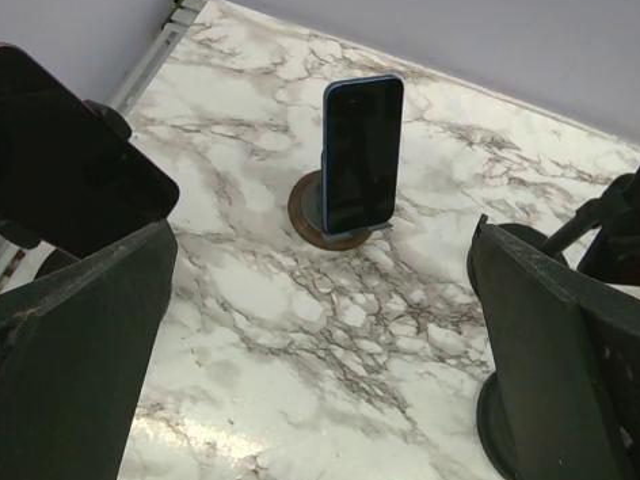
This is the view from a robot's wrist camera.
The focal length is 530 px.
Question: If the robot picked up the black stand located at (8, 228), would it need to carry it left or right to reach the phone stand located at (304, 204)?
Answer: Right.

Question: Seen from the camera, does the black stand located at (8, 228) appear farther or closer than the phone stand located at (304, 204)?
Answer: Closer.

